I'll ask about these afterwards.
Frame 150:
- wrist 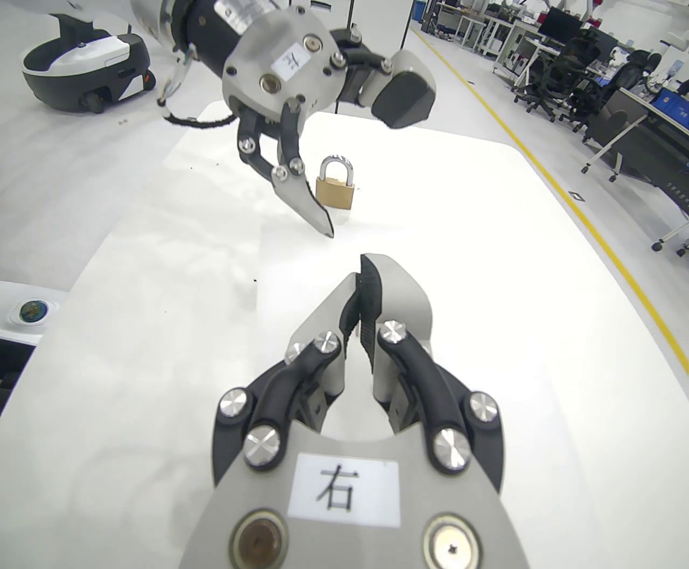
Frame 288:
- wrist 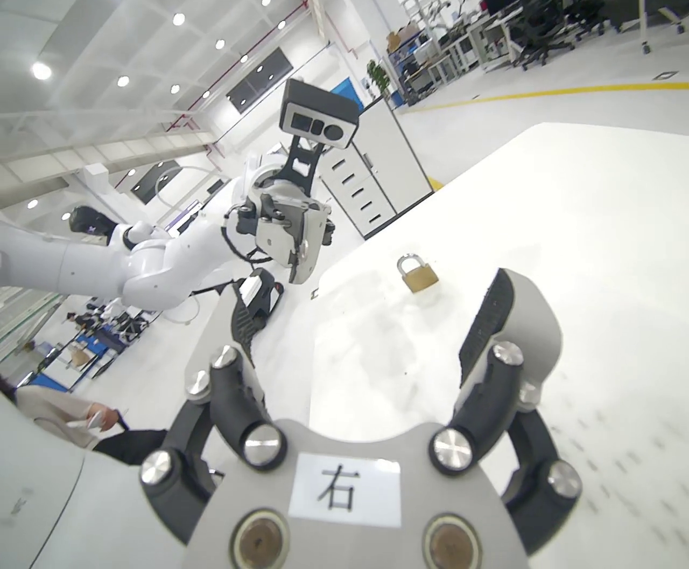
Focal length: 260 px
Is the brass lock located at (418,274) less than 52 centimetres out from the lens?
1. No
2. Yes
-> 2.
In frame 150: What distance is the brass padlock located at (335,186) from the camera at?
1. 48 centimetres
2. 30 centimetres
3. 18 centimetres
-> 2.
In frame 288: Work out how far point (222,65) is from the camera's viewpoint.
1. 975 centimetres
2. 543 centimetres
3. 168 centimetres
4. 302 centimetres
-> 2.
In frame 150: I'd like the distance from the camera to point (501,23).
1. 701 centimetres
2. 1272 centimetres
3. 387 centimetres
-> 3.
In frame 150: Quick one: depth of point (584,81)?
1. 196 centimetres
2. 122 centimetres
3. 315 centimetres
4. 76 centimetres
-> 3.
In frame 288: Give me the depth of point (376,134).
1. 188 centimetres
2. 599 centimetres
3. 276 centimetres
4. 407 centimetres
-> 1.
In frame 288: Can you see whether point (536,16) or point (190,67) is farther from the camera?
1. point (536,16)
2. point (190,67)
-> 2.
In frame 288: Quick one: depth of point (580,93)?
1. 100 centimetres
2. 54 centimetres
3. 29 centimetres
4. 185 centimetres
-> 4.
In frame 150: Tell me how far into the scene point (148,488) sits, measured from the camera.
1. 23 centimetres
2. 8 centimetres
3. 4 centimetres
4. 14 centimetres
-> 4.
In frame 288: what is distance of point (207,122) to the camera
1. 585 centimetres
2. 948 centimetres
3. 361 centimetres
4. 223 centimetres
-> 1.
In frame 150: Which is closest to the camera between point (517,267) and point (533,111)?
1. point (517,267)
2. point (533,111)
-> 1.
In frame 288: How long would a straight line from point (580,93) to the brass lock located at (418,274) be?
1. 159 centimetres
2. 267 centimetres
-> 2.
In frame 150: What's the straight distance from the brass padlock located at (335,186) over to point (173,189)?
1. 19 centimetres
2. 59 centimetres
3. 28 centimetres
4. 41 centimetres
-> 1.
